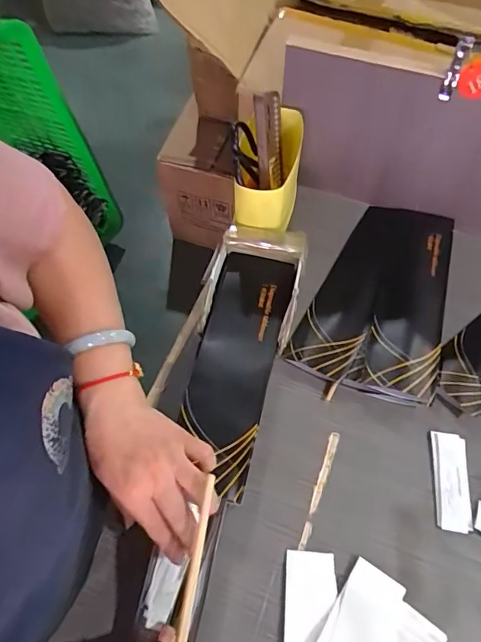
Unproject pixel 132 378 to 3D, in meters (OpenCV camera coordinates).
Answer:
(-0.094, 0.050, 0.398)

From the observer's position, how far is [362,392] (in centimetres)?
50.8

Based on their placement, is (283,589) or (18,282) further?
(283,589)

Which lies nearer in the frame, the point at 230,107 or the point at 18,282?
the point at 18,282

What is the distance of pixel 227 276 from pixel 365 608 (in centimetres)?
35.9

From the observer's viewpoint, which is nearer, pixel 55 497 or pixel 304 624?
pixel 55 497

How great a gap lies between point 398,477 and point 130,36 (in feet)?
7.51

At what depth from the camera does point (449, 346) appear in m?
0.53

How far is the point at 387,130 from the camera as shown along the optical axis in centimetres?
56.4

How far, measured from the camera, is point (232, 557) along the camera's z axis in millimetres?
427

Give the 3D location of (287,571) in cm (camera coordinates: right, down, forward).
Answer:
(4.3, 23.2, 42.3)

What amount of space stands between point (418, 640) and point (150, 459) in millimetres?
267

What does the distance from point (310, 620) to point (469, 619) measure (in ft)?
0.46

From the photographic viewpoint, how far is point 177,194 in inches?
49.23

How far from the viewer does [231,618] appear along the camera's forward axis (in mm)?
406

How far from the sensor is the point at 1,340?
10.18 inches

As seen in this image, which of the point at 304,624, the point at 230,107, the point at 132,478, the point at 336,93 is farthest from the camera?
the point at 230,107

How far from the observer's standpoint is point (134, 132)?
2.07m

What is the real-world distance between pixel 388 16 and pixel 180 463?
0.71 metres

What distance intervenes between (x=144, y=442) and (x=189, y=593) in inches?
4.95

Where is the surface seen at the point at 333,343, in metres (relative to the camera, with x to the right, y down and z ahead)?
(0.107, 0.026, 0.521)

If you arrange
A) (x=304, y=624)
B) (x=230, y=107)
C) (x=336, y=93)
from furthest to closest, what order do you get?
(x=230, y=107) → (x=336, y=93) → (x=304, y=624)

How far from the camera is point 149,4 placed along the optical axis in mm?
1996
